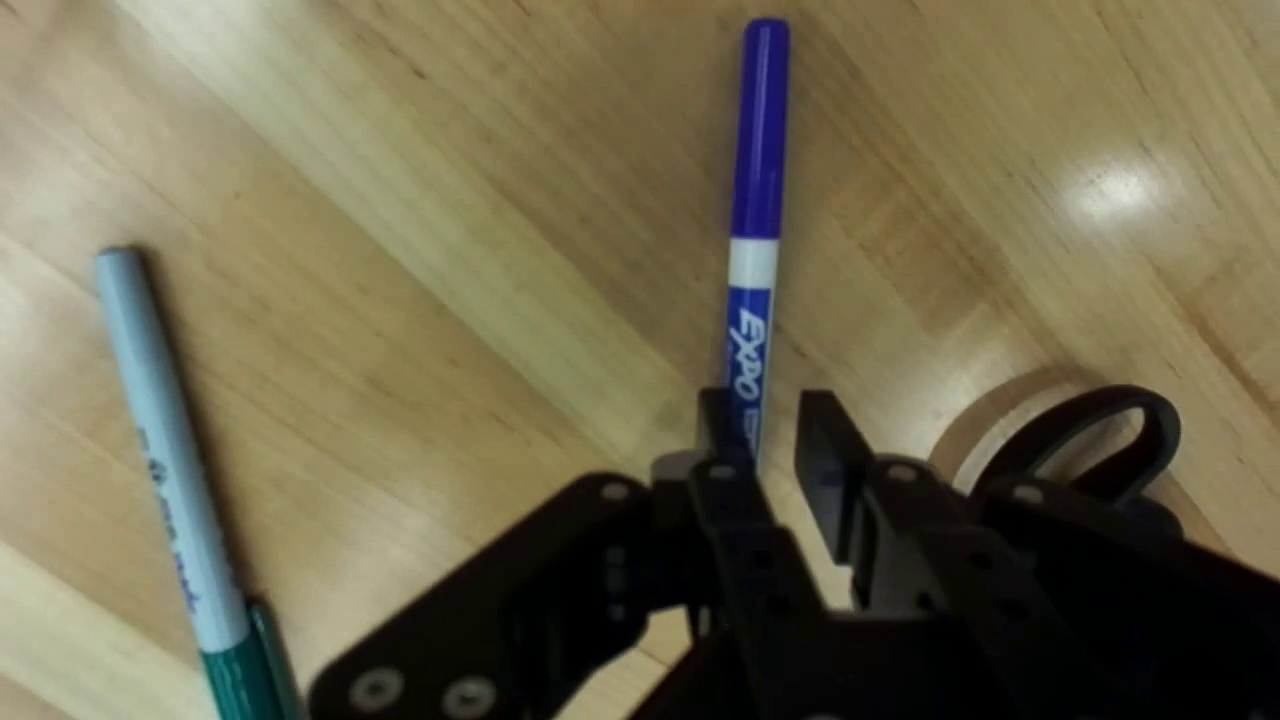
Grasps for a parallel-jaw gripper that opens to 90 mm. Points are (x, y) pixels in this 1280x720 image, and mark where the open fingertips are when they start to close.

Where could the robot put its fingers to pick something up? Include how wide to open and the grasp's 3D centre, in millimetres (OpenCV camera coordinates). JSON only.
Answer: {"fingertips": [[1060, 536], [1105, 316]], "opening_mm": 62, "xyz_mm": [118, 18, 196]}

